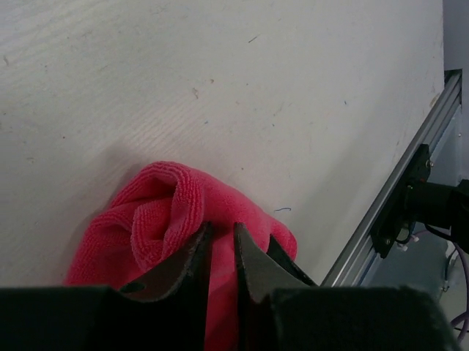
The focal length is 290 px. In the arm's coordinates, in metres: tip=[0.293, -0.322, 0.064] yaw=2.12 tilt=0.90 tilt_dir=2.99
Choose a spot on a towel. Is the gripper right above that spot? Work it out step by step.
Towel: pixel (162, 208)
Where the gripper would land: (176, 203)
Offset right in the picture ≈ -0.028 m
Offset up in the picture ≈ 0.011 m
Picture right, in the arm's axes = (cos(yaw), sin(yaw)) = (cos(2.12), sin(2.12)) = (-0.522, 0.853)
Picture up, in the arm's axes = (-sin(yaw), cos(yaw)) = (-0.853, -0.522)
Move = offset right * picture right + offset up * picture up = -0.028 * (-0.522, 0.853) + 0.011 * (-0.853, -0.522) = (0.005, -0.030) m
Target = tip + move = (0.293, -0.322) + (0.005, -0.030) = (0.298, -0.352) m
Length of the move = sqrt(0.005^2 + (-0.030)^2) = 0.030 m
Lined up (within 0.02 m)? 0.030 >= 0.02, so no
